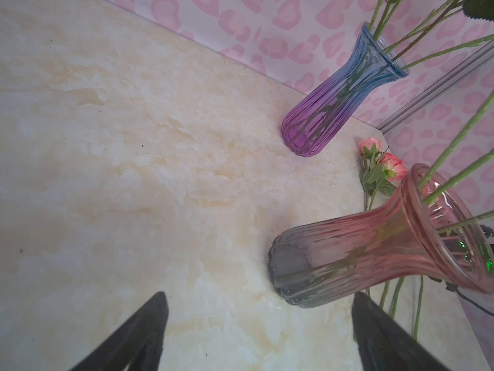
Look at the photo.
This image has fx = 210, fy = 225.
in-plane offset from the gripper's centerline to the purple vase @ (x=316, y=119) (millimetres) ... right by 117 and up by 15
side shift to align with the pink vase @ (x=332, y=258) (millimetres) ... right by 84
the purple vase @ (x=316, y=119) forward distance from tips along the approach axis (millimetres) ... 348
axial distance tip to the pink vase @ (x=332, y=258) (millimetres) ... 107
